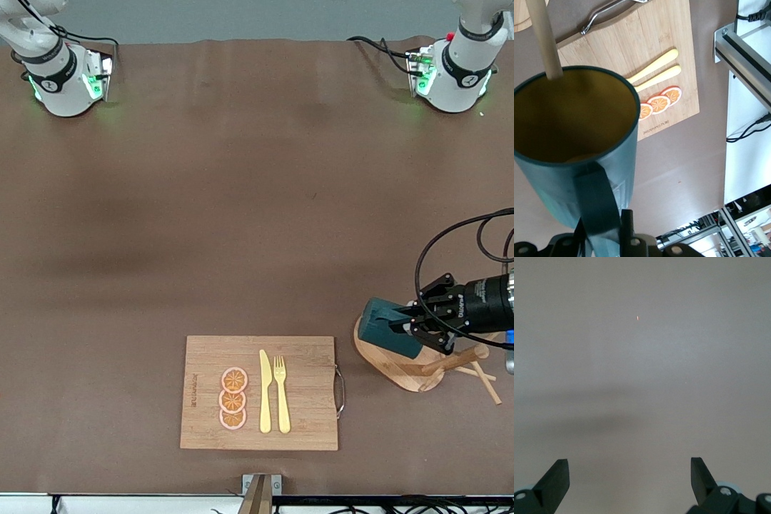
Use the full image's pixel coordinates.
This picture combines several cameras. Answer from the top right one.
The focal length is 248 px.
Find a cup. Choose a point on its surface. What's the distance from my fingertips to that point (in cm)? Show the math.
Where the fingertips would meet: at (606, 232), depth ≈ 16.4 cm
Cup: at (569, 130), depth ≈ 19.8 cm
Forward = object depth - fingertip depth = 19.8 - 16.4 = 3.4 cm
Right of the fingertips ≈ -3.2 cm
Down from the fingertips ≈ -6.9 cm
Total distance = √(forward² + right² + down²) = √(3.4² + (-3.2)² + (-6.9)²) = 8.3 cm
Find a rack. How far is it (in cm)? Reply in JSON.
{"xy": [541, 35], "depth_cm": 12.8}
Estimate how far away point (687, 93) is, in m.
0.564
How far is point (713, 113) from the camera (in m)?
0.683
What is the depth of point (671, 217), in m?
1.312
